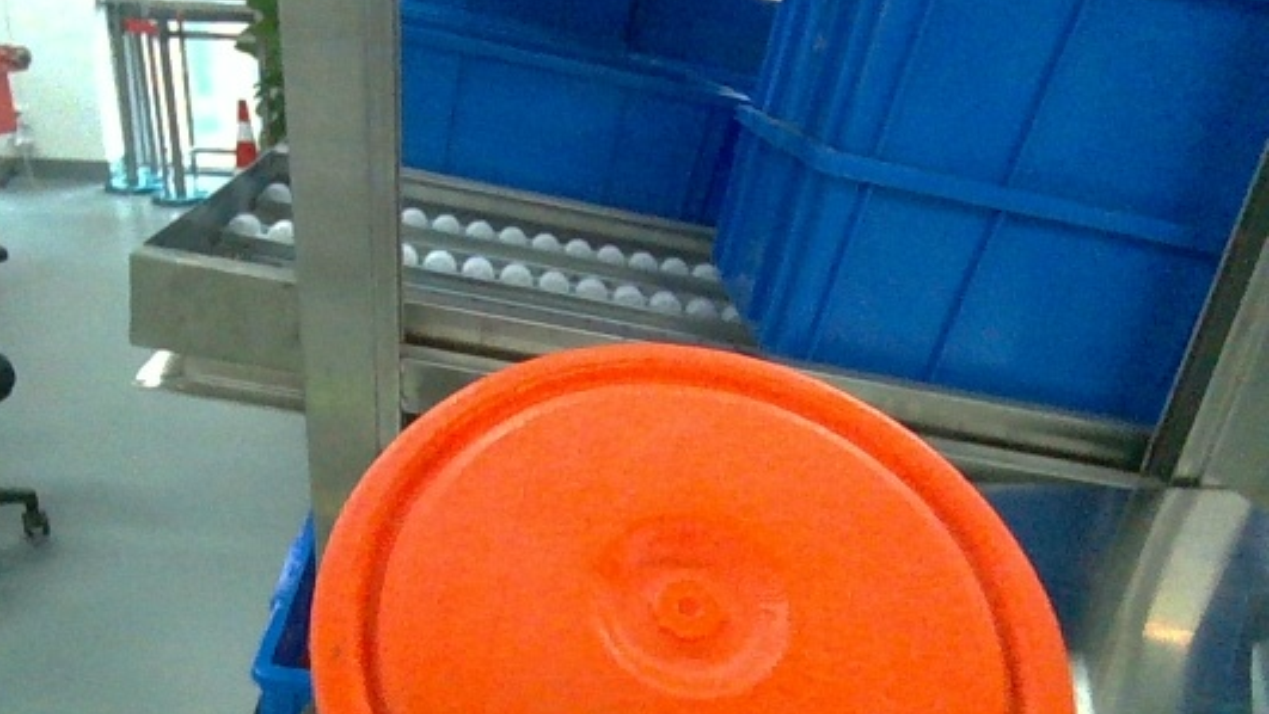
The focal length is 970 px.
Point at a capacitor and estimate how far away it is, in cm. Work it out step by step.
Position in the image: (691, 674)
Opposite edges: (314, 687), (1069, 687)
Apparent size = 1069 − 314 = 755 px
Physical size ≈ 5.1 cm
Distance from the camera = focal length × physical size ÷ apparent size = 970 × 5.1 ÷ 755 = 6.6 cm
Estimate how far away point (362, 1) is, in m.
0.542
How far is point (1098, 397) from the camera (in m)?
0.766
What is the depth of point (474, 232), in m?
1.027
